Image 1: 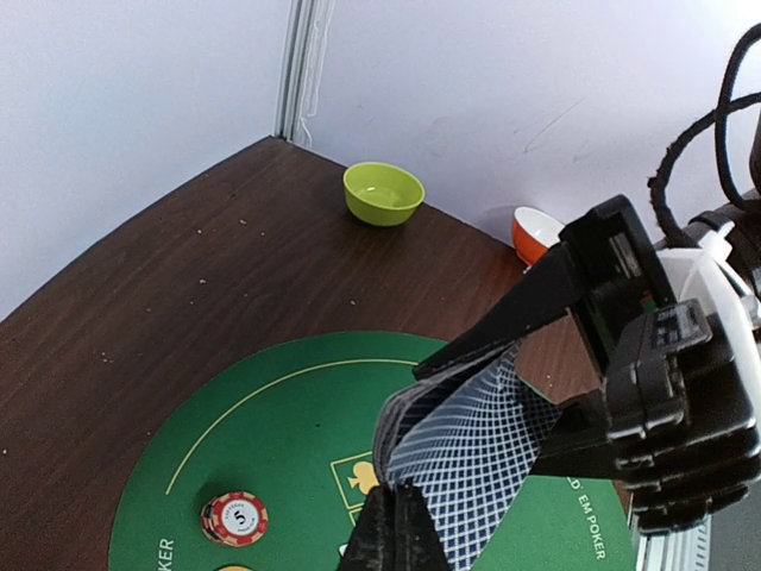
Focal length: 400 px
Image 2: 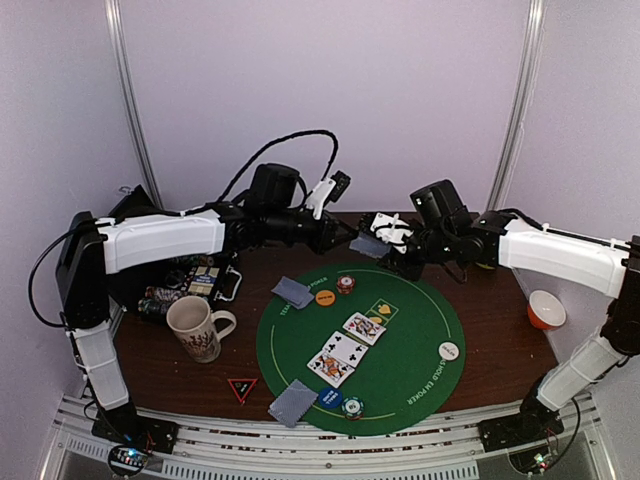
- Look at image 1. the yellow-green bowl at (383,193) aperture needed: 11 cm.
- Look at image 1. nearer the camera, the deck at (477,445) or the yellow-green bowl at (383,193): The deck.
